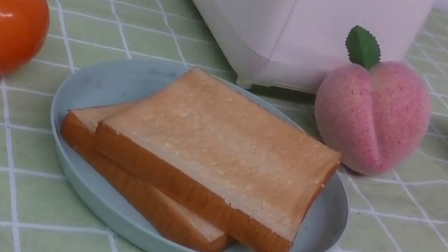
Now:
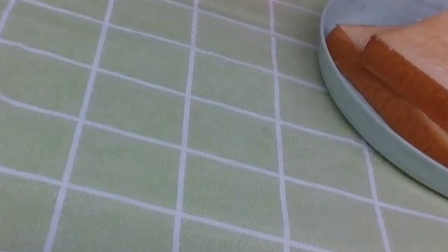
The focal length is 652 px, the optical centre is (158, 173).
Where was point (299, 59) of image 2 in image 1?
[38, 149]
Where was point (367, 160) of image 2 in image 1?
[112, 247]
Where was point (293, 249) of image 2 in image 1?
out of view
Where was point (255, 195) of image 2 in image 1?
out of view
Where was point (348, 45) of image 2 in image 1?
[82, 130]
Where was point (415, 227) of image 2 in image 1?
out of view
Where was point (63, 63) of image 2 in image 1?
out of view
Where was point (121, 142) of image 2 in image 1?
out of view
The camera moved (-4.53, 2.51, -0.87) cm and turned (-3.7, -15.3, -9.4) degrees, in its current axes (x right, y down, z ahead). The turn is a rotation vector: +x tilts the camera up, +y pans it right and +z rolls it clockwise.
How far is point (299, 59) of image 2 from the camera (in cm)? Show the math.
Same point in image 1: (38, 149)
Lens distortion: small
Corrected for the turn = (38, 149) rotated by (3.7, 15.3, 9.4) degrees = (222, 102)
Disparity in x = 222 - 299 = -77 px
Pixels from centre = 222 - 158 = 64 px
Depth = (focal length * move right - pixels from centre * move ahead) / disparity = (652 * (-4.53) - 64 * (-0.87)) / (-77) = (-2953.56 - (-55.68)) / (-77) = -2897.88 / (-77) = 37.6 cm
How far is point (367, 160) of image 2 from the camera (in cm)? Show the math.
Same point in image 1: (112, 247)
Lens distortion: small
Corrected for the turn = (112, 247) rotated by (3.7, 15.3, 9.4) degrees = (279, 211)
Disparity in x = 279 - 367 = -88 px
Pixels from centre = 279 - 158 = 121 px
Depth = (focal length * move right - pixels from centre * move ahead) / disparity = (652 * (-4.53) - 121 * (-0.87)) / (-88) = (-2953.56 - (-105.27)) / (-88) = -2848.29 / (-88) = 32.4 cm
